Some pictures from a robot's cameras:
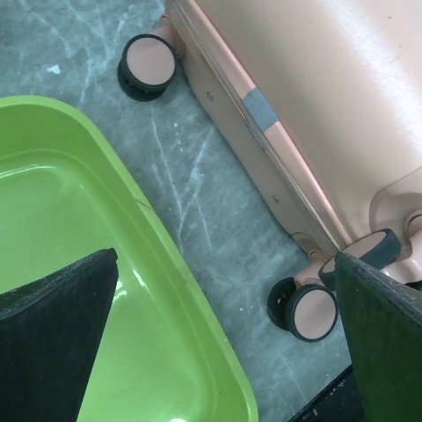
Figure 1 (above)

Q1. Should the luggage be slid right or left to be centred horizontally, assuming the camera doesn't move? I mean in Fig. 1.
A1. left

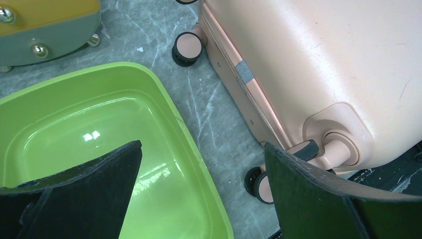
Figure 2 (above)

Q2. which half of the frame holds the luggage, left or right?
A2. left

